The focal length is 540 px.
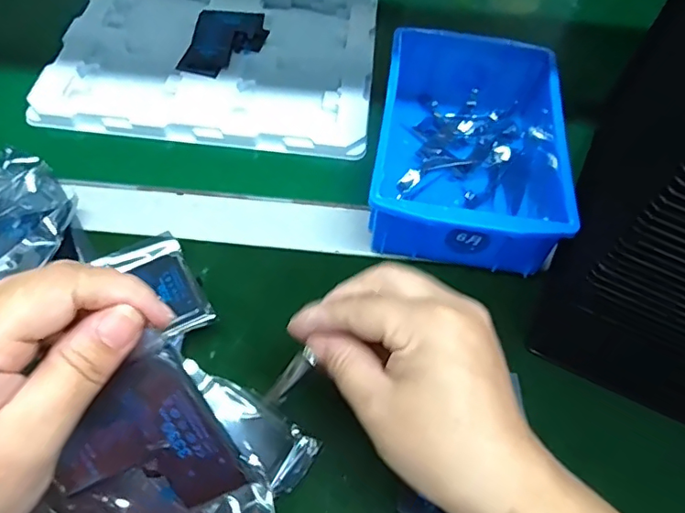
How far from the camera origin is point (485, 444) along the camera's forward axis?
7.88 inches

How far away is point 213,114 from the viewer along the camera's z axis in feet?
1.49

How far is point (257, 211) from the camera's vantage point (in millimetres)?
420

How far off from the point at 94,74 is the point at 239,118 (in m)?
0.14

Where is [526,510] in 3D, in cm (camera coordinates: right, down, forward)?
(6.7, 9.2, 19.6)

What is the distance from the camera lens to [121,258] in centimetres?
36.2

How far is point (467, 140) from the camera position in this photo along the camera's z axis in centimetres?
45.9

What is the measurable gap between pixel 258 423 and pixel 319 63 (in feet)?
1.10

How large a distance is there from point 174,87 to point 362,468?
0.35 meters

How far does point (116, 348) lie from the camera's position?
18.6cm

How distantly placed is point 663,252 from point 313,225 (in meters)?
0.23

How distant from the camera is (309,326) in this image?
24.7cm

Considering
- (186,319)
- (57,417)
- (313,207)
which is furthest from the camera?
(313,207)

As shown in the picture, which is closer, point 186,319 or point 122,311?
point 122,311

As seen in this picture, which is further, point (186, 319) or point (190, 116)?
point (190, 116)

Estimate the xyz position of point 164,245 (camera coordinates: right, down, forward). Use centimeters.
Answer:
(-12.3, -0.8, 37.5)

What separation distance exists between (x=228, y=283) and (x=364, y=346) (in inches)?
6.45

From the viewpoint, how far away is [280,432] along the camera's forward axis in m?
0.31

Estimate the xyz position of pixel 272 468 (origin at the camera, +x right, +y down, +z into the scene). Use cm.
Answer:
(-3.9, 11.9, 30.5)

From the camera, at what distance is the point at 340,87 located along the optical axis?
18.82 inches

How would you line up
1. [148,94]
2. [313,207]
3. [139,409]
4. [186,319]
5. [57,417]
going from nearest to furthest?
[57,417] < [139,409] < [186,319] < [313,207] < [148,94]

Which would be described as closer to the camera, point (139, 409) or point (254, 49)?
point (139, 409)

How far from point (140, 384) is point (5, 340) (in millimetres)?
49
